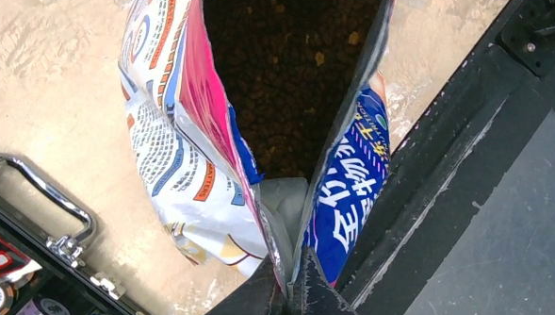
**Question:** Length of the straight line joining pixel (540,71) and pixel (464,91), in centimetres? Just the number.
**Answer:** 9.5

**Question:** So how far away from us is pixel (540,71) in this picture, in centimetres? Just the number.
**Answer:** 43.0

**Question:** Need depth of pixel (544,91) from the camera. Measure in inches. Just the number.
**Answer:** 17.0

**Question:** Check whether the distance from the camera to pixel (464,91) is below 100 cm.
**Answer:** Yes

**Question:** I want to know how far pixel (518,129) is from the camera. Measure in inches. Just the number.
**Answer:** 16.7

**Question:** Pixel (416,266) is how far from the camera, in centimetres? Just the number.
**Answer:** 39.9

